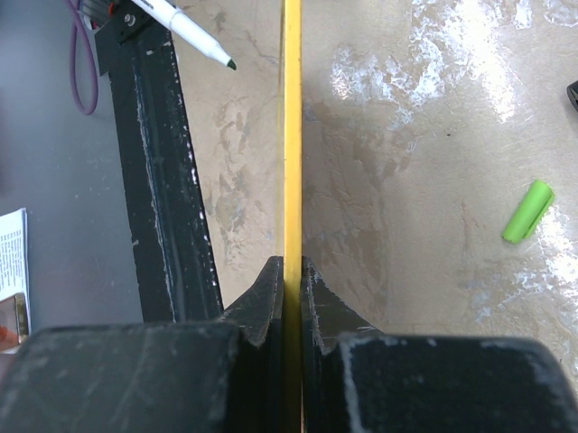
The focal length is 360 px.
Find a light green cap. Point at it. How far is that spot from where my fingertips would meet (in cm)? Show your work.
Where the fingertips would meet: at (292, 264), depth ≈ 14.9 cm
Light green cap: at (527, 211), depth ≈ 22.3 cm
Forward = object depth − fingertip depth = 22.3 − 14.9 = 7.4 cm
Right of the fingertips ≈ 14.8 cm
Down from the fingertips ≈ -2.5 cm
Total distance = √(forward² + right² + down²) = √(7.4² + 14.8² + (-2.5)²) = 16.7 cm
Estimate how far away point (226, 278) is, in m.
0.353
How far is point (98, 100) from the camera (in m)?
0.471
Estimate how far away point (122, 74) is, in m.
0.449
